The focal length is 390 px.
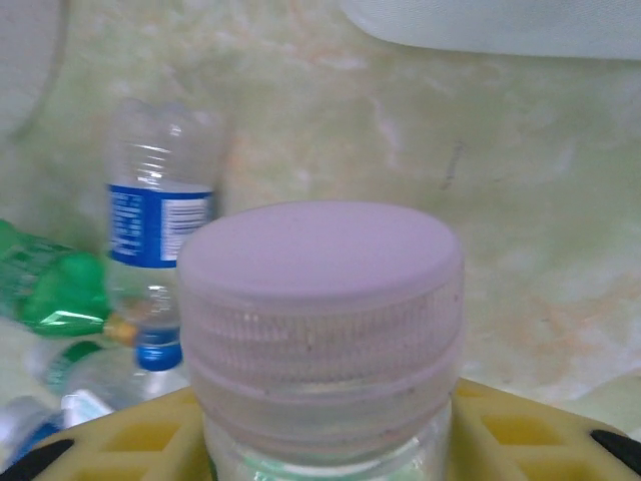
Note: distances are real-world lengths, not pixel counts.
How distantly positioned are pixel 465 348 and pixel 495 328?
1.9cm

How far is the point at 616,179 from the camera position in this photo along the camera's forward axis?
18.1cm

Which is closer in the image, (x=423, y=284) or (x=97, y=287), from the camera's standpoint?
(x=423, y=284)

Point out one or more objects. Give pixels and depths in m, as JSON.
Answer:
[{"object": "pale lilac ribbed cap", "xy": [321, 291], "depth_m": 0.056}]

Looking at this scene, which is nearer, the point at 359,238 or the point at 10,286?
the point at 359,238

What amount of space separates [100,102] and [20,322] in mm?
161

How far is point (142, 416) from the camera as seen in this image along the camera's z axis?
0.072 metres

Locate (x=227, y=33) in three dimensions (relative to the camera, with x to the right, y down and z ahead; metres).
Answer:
(-0.061, -0.133, 0.247)

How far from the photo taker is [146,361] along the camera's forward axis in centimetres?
23.4

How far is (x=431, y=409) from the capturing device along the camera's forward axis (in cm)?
6.5

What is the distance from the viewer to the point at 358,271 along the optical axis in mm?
61

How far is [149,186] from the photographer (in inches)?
7.92

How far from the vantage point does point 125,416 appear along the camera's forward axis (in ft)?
0.236

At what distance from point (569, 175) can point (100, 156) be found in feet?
0.996

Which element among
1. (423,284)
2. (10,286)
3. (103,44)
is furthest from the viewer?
(103,44)

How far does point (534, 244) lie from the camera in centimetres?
19.4

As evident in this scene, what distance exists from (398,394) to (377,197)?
169 mm

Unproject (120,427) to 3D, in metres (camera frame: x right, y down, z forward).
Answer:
(-0.036, 0.033, 0.069)
